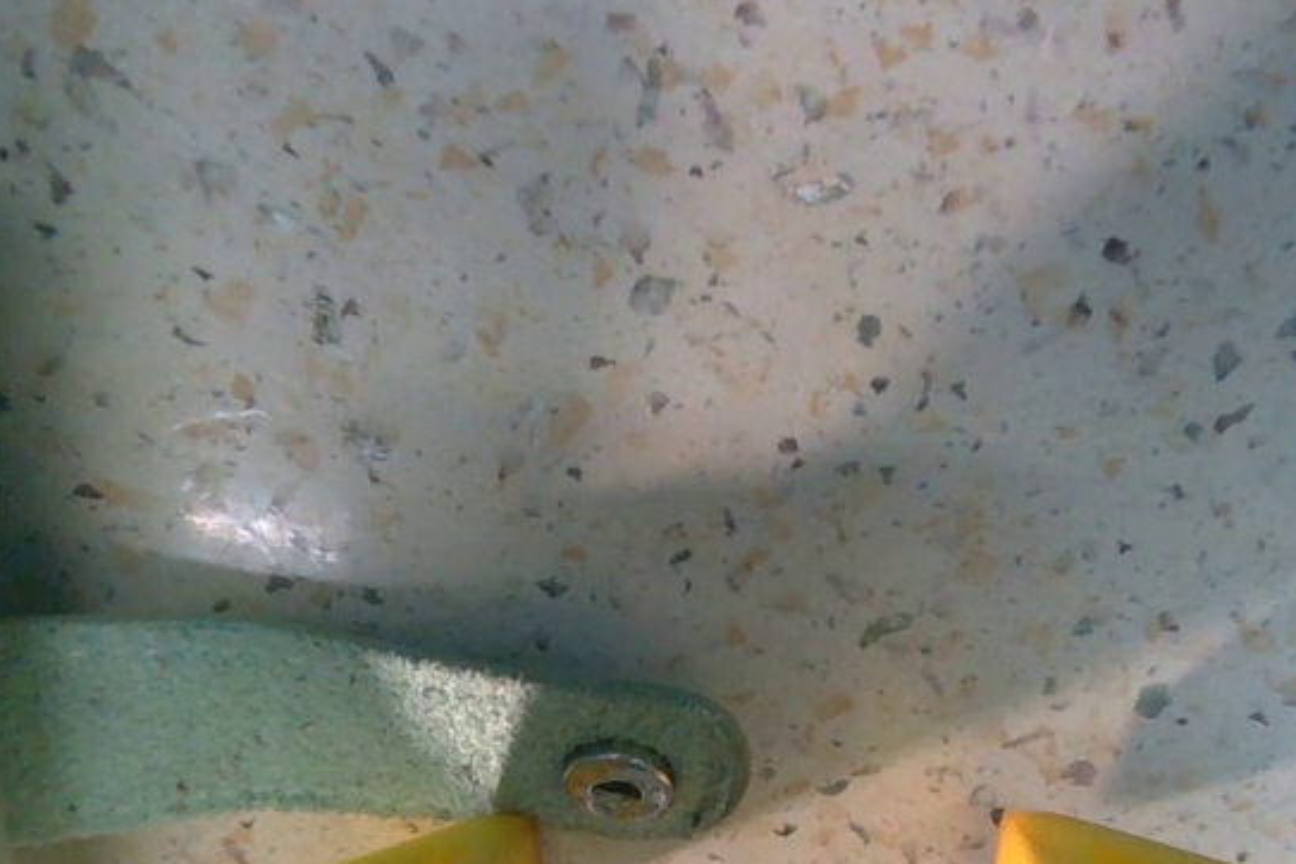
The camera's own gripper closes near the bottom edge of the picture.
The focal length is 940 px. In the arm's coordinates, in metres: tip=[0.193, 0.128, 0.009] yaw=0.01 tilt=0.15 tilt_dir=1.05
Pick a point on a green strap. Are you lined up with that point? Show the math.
Green strap: at (347, 724)
Going straight down, the gripper lands at: (764, 846)
Error right in the picture ≈ -0.038 m
Error up in the picture ≈ 0.018 m
Picture right, in the arm's axes = (cos(yaw), sin(yaw)) = (cos(0.01), sin(0.01)) = (1.000, 0.010)
Picture up, in the arm's axes = (-sin(yaw), cos(yaw)) = (-0.010, 1.000)
Move = error right * picture right + error up * picture up = -0.038 * (1.000, 0.010) + 0.018 * (-0.010, 1.000) = (-0.038, 0.018) m
Goal = tip + move = (0.193, 0.128) + (-0.038, 0.018) = (0.155, 0.146) m
Distance to move = sqrt((-0.038)^2 + 0.018^2) = 0.042 m
Lined up (within 0.02 m)? 0.042 >= 0.02, so no
